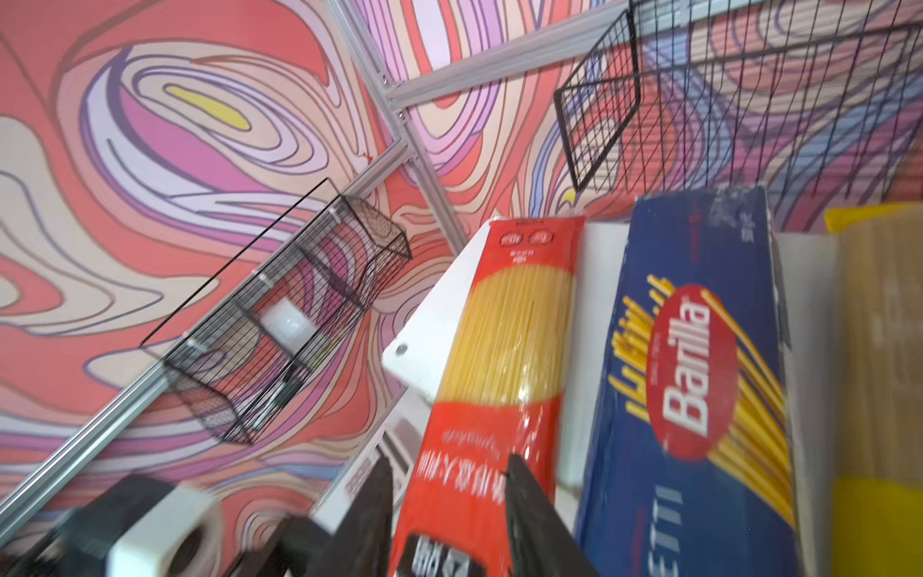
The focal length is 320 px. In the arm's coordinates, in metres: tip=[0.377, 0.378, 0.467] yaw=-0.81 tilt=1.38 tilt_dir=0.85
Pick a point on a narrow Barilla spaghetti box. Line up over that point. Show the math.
Narrow Barilla spaghetti box: at (700, 399)
Going straight down, the gripper lands at: (515, 543)
Gap right in the image ≈ 0.089 m
Gap up in the image ≈ 0.034 m
Image right, in the arm's axes = (cos(yaw), sin(yaw)) = (cos(-0.81), sin(-0.81)) = (0.689, -0.724)
Image up, in the arm's axes = (-sin(yaw), cos(yaw)) = (0.724, 0.689)
Move = gap right × image right + gap up × image up = 0.089 × (0.689, -0.724) + 0.034 × (0.724, 0.689) = (0.086, -0.041) m
Goal = tip + move = (0.377, 0.378) + (0.086, -0.041) = (0.463, 0.337) m
Distance to move = √(0.086² + (-0.041)²) = 0.095 m
Lined up already (within 0.02 m)? 0.095 ≥ 0.02, so no
